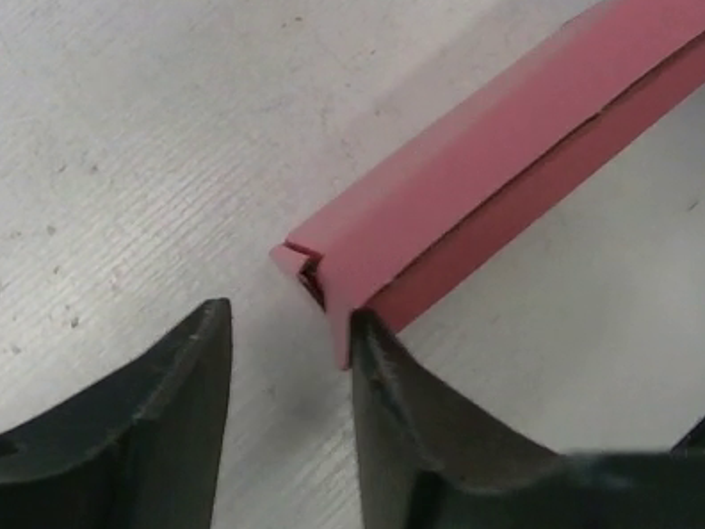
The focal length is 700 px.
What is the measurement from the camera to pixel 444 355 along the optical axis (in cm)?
23.6

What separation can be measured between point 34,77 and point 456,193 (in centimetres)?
14.8

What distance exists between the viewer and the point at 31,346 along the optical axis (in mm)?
219

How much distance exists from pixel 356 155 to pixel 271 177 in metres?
0.03

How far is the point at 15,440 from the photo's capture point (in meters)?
0.08

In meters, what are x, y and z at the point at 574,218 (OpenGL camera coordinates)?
(0.075, 0.016, -0.241)

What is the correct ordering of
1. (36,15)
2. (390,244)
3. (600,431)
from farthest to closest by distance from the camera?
(600,431) → (36,15) → (390,244)

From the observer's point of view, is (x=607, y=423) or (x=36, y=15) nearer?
(x=36, y=15)

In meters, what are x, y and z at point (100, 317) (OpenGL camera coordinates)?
(-0.081, -0.017, -0.222)

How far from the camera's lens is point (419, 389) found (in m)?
0.10

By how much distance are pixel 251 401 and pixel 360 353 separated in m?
0.12

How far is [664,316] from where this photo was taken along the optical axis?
245 mm

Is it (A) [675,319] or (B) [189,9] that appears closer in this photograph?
(B) [189,9]

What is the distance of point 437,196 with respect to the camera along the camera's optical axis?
0.15 meters

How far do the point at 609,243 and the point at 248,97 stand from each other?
13.2cm

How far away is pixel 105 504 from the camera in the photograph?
0.06m

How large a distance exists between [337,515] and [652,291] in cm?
13.1

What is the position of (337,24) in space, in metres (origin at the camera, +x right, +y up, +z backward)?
(-0.005, 0.080, -0.231)

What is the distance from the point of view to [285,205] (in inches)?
9.02

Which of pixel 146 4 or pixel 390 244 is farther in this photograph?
pixel 146 4

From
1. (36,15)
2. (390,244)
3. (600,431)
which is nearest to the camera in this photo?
(390,244)

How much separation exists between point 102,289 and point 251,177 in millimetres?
60

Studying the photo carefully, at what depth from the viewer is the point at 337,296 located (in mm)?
152
